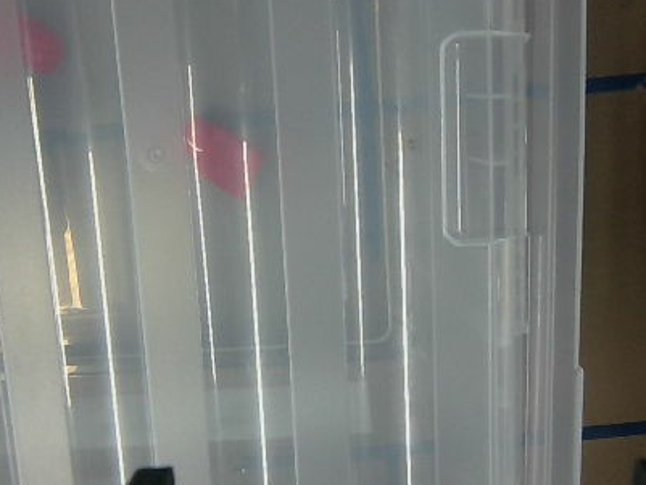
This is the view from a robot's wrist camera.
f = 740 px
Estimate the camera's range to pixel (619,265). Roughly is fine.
The range from the camera to pixel (619,265) is 492 millimeters.
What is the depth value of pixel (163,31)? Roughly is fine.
Pixel (163,31) sits 323 millimeters from the camera.
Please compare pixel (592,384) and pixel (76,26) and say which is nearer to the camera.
Of pixel (592,384) and pixel (76,26), the shallower in depth is pixel (76,26).
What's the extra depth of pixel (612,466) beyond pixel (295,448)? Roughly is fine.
Subtracting the depth of pixel (295,448) from that of pixel (612,466) gives 172 millimeters.
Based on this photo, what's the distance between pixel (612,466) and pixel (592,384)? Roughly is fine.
A straight line from pixel (612,466) to pixel (592,384) would be 64 millimeters long.
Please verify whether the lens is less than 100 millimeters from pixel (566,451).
no
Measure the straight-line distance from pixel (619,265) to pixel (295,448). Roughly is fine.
The real-world distance between pixel (619,265) and pixel (295,448) is approximately 265 millimeters.
